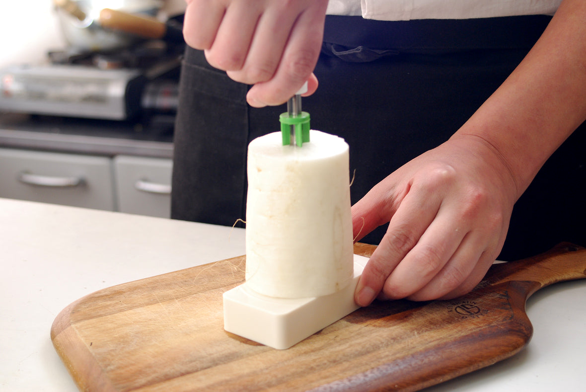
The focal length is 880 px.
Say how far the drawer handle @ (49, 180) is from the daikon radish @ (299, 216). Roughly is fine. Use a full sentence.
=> The real-world distance between the drawer handle @ (49, 180) and the daikon radish @ (299, 216) is approximately 0.81 meters.
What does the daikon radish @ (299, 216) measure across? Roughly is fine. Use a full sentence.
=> The daikon radish @ (299, 216) has a width of 0.08 meters.
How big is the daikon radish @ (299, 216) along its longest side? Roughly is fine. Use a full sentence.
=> At full length, the daikon radish @ (299, 216) measures close to 0.12 meters.
